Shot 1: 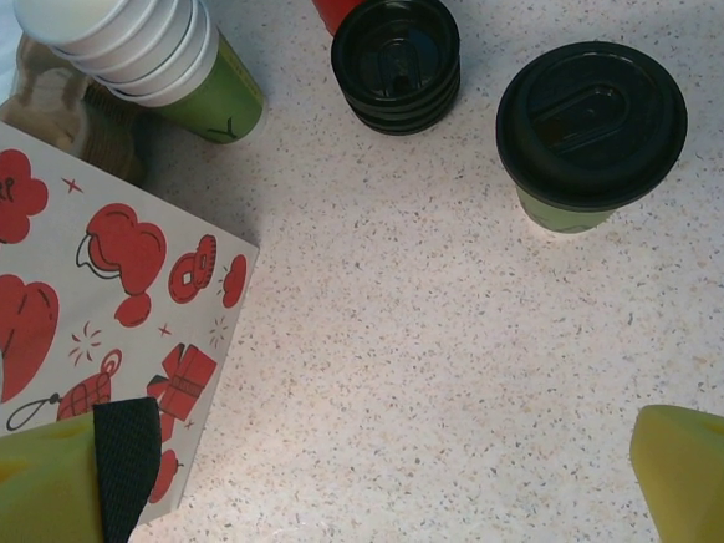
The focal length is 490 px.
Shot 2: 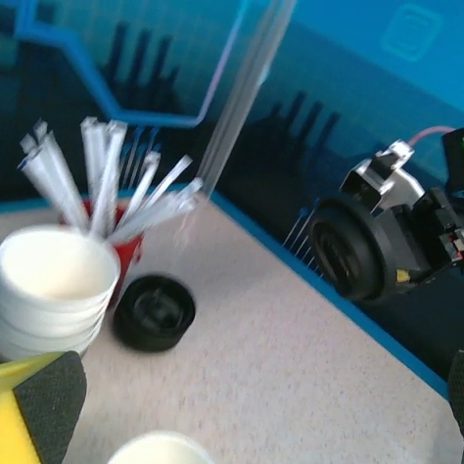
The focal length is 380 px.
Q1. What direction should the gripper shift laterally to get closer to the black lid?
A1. left

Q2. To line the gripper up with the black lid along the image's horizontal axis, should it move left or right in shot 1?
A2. right

